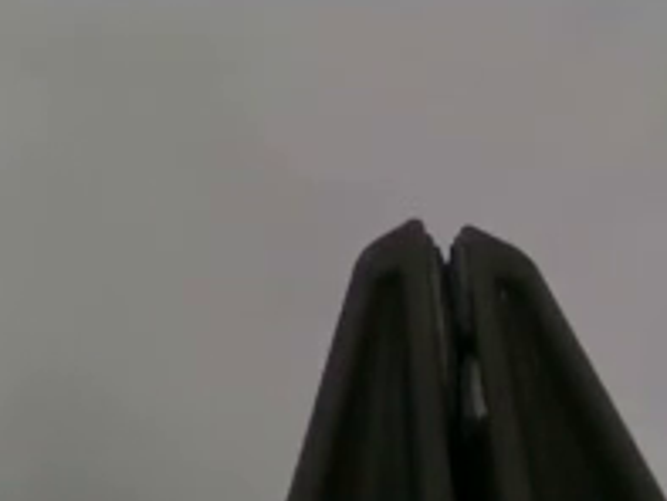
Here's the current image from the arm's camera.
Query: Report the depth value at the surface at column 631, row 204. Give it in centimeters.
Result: Estimated at 30.2 centimeters.
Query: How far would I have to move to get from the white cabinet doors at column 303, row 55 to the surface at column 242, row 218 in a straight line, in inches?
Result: Straight line: 2.6 inches.
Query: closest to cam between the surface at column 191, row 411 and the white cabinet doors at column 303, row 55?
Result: It looks like the white cabinet doors at column 303, row 55 is nearer.
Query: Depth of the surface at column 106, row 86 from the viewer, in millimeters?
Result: 340 millimeters.
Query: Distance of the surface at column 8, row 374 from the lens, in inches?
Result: Roughly 17.5 inches from the viewpoint.
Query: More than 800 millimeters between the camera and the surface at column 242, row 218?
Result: No
